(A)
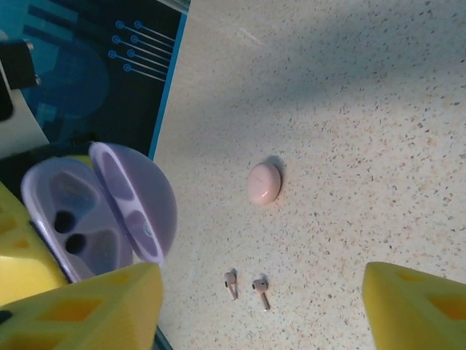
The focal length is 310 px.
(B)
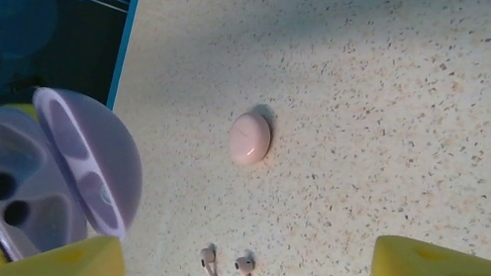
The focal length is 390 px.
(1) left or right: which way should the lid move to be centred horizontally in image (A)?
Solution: right
